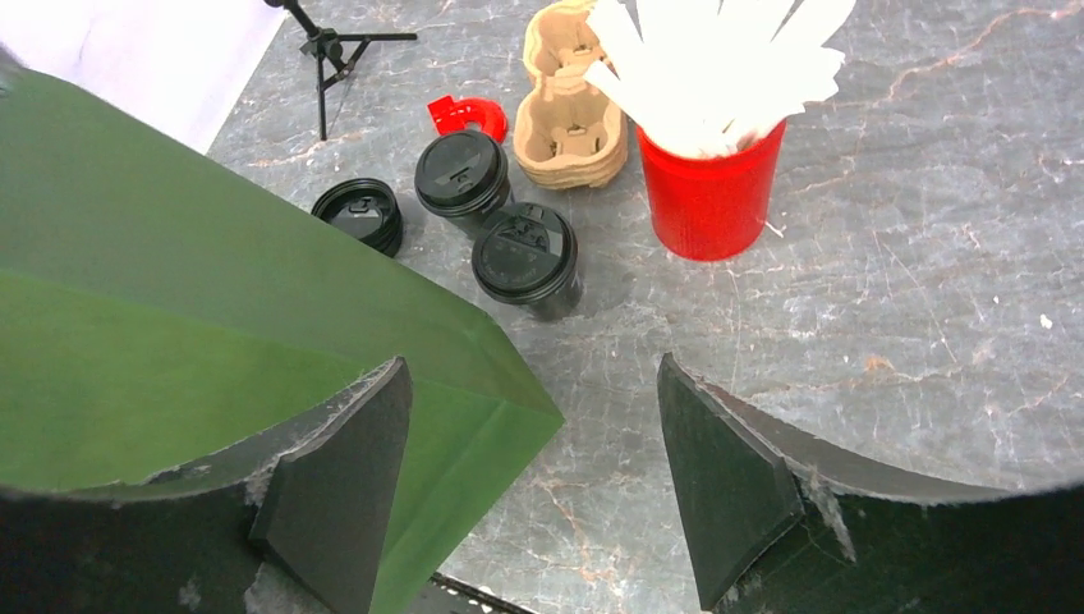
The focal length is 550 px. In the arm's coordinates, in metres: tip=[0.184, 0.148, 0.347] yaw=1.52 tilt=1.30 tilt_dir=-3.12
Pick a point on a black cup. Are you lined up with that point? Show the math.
Black cup: at (524, 259)
Spot straight below the gripper: (651, 486)
Error right in the picture ≈ -0.078 m
Error up in the picture ≈ 0.168 m
Picture right, in the arm's axes = (cos(yaw), sin(yaw)) = (cos(1.52), sin(1.52)) = (0.051, 0.999)
Picture up, in the arm's axes = (-sin(yaw), cos(yaw)) = (-0.999, 0.051)
Move = error right × picture right + error up × picture up = -0.078 × (0.051, 0.999) + 0.168 × (-0.999, 0.051) = (-0.172, -0.069) m
Target = tip + move = (0.184, 0.148) + (-0.172, -0.069) = (0.012, 0.079) m
Distance to move = √((-0.172)² + (-0.069)²) = 0.185 m
Lined up (within 0.02 m)? 0.185 ≥ 0.02, so no
